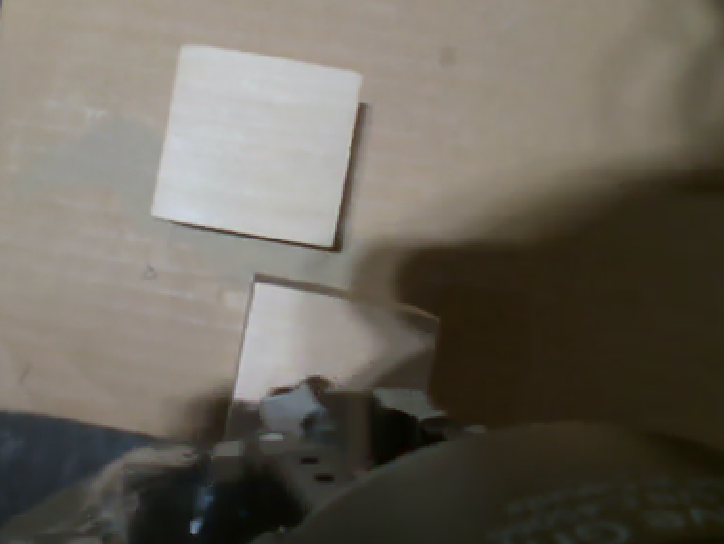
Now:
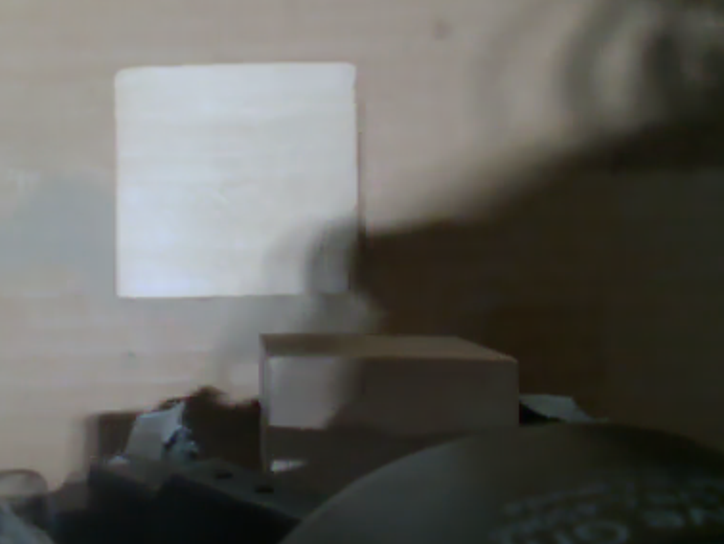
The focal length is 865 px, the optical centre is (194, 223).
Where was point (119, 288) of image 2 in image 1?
[152, 209]
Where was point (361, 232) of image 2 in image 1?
[344, 203]
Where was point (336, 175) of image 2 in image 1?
[333, 156]
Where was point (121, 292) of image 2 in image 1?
[153, 212]
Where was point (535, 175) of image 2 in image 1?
[502, 188]
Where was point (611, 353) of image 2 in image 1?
[533, 342]
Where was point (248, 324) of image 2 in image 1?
[247, 263]
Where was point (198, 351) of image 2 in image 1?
[204, 276]
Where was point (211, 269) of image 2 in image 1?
[225, 209]
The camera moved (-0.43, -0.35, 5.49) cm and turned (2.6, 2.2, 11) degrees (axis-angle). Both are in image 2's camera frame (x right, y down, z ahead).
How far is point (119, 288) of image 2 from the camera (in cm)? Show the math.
In image 1: (152, 209)
Lens distortion: small
With the camera's turn undone = (152, 209) rotated by (-2.6, -2.2, -11) degrees = (121, 260)
Shift in y = 260 - 288 = -28 px
Pixels from centre = 260 - 223 = 37 px
Depth = (focal length * move down - pixels from centre * move ahead) / shift = (865 * (-0.35) - 37 * 5.49) / (-28) = (-302.75 - 203.13) / (-28) = -505.88 / (-28) = 18.1 cm
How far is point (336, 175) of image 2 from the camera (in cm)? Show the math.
In image 1: (333, 156)
Lens distortion: small
With the camera's turn undone = (333, 156) rotated by (-2.6, -2.2, -11) degrees = (288, 173)
Shift in x = 288 - 336 = -48 px
Pixels from centre = 288 - 194 = 94 px
Depth = (focal length * move right - pixels from centre * move ahead) / shift = (865 * (-0.43) - 94 * 5.49) / (-48) = (-371.95 - 516.06) / (-48) = -888.01 / (-48) = 18.5 cm
